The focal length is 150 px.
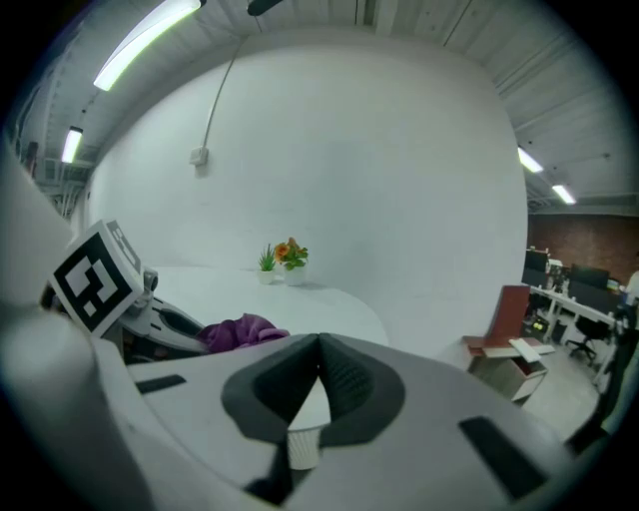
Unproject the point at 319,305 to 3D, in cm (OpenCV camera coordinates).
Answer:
(-0.2, 12.1, 36.3)

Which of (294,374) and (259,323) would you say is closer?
(294,374)

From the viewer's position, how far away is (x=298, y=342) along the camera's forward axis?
0.090 meters

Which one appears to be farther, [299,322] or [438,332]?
[438,332]

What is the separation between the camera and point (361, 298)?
0.629 m

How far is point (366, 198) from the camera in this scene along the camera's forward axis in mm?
572

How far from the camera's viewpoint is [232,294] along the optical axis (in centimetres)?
38.8

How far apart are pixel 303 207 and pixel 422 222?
51.4 centimetres

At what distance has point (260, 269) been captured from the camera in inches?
19.20

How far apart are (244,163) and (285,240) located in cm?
41.6

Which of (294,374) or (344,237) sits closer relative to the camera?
(294,374)

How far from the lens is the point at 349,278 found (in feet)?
2.041

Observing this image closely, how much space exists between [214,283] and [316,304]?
0.369 m

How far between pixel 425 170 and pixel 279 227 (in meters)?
0.694

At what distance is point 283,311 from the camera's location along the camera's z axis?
1.062ft

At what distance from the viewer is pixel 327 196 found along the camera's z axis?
58.4cm

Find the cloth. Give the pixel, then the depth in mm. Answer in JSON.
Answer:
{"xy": [241, 329], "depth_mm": 163}

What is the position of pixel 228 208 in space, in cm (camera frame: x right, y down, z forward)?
(-43.4, -23.0, 62.4)
